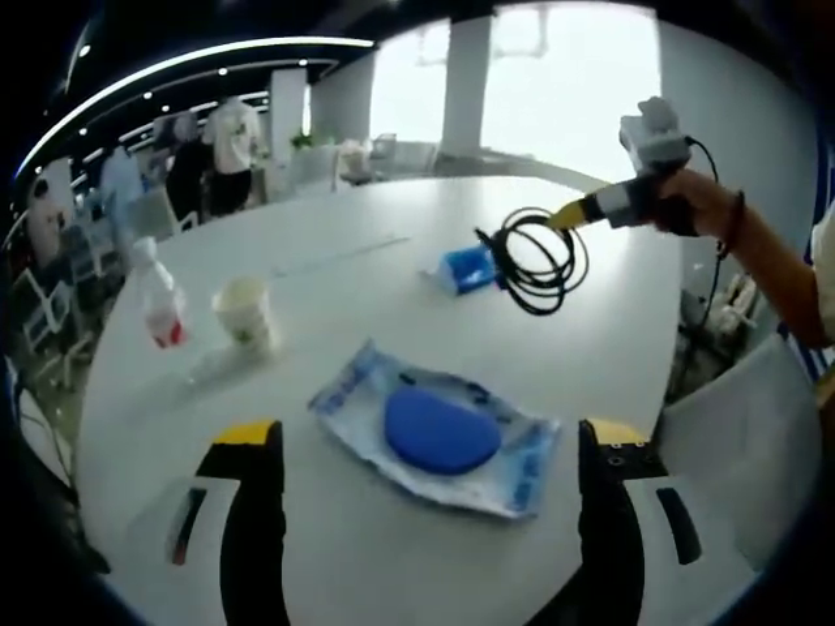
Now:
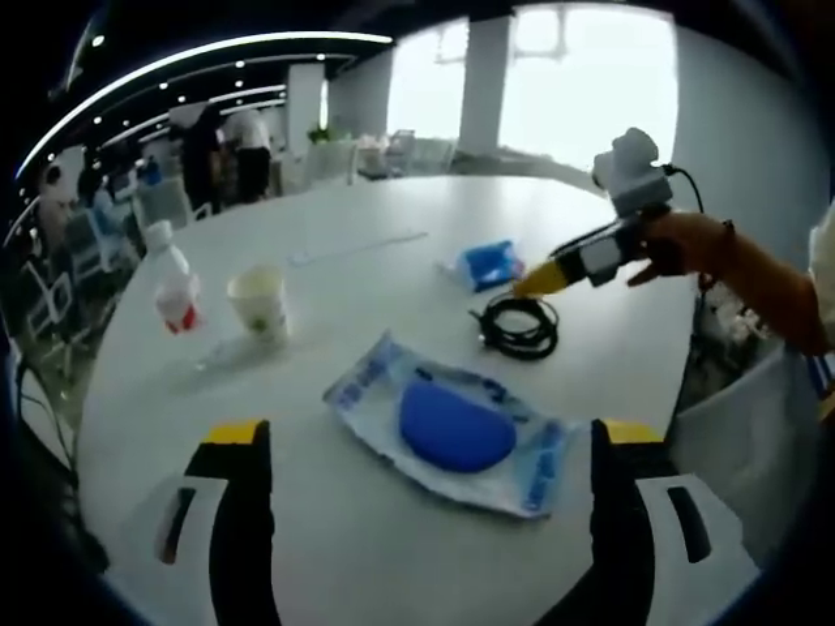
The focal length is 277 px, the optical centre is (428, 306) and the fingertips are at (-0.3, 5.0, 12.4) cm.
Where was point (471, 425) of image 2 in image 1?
[455, 428]
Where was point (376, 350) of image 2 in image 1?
[359, 357]
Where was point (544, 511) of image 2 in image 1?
[530, 512]
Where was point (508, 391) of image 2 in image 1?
[491, 393]
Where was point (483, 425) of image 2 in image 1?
[466, 428]
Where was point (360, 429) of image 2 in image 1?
[345, 436]
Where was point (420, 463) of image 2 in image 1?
[405, 467]
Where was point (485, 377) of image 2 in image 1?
[469, 380]
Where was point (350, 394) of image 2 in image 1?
[335, 401]
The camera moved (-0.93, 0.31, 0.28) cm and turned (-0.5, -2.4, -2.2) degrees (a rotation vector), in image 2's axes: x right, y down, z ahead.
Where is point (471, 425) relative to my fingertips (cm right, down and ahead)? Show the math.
Same point in image 1: (455, 428)
Lens distortion: too large to triangulate
Depth by eye ≈ 21.8 cm
Right of the camera ≈ 3.6 cm
Down from the camera ≈ 10.1 cm
From the fingertips = (right, down, depth) - fingertips = (3.6, 10.1, 21.8) - (-0.3, 5.0, 12.4) = (3.9, 5.1, 9.4) cm
Between the fingers? no
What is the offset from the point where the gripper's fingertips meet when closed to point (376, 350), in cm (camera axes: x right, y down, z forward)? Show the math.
Same point in image 1: (359, 357)
Lens distortion: small
With the camera's turn undone = (359, 357) rotated by (0.5, 2.4, 2.2) degrees = (369, 352)
Parallax in x = 369 - 376 = -7 px, too small to triangulate
Depth by eye ≈ 25.7 cm
Right of the camera ≈ -5.0 cm
Down from the camera ≈ 4.1 cm
From the fingertips = (right, down, depth) - fingertips = (-5.0, 4.1, 25.7) - (-0.3, 5.0, 12.4) = (-4.7, -0.9, 13.3) cm
Between the fingers? no
